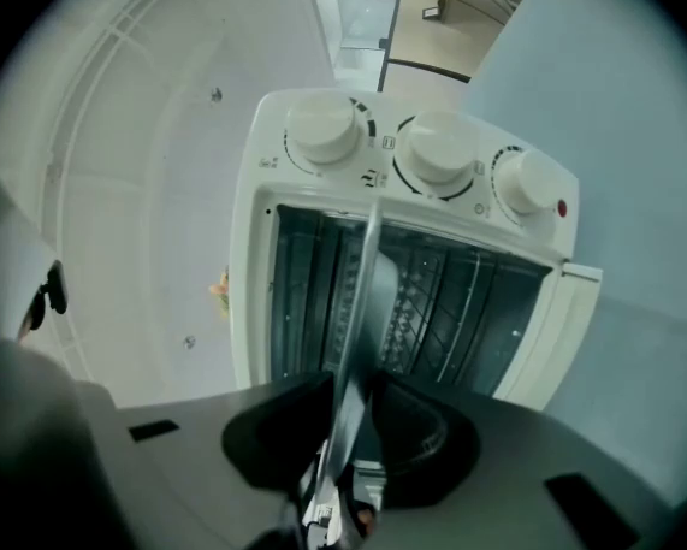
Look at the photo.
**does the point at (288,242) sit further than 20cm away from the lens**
no

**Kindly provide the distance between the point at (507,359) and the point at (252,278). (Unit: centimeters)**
I get 23.0cm.

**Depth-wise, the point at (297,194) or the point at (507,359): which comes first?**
Should be the point at (297,194).

